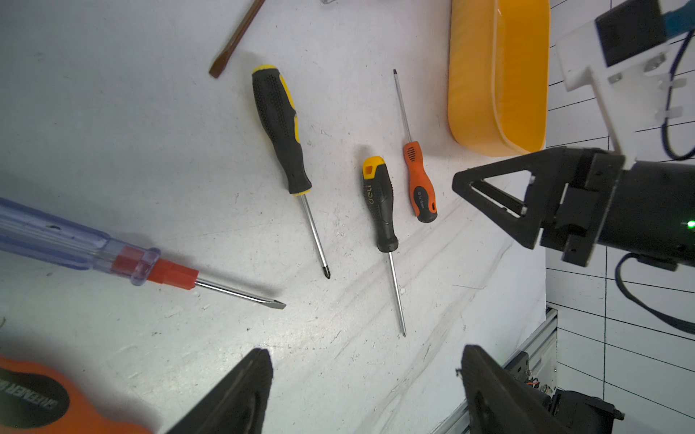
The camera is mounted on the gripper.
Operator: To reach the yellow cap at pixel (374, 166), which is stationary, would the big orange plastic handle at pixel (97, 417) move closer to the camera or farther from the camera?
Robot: Farther.
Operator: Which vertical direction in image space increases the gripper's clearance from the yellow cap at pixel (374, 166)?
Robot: Down.
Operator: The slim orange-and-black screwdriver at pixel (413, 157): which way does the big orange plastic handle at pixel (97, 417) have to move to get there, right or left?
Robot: Right.
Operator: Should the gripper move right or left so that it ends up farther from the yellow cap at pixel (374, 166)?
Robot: Left.
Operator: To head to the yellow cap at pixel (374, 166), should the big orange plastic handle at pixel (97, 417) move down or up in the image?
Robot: Up.
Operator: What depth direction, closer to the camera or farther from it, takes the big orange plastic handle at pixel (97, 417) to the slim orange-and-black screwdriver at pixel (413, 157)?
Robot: Farther.
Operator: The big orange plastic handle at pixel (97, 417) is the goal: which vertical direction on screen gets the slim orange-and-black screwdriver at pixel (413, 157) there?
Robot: Down.
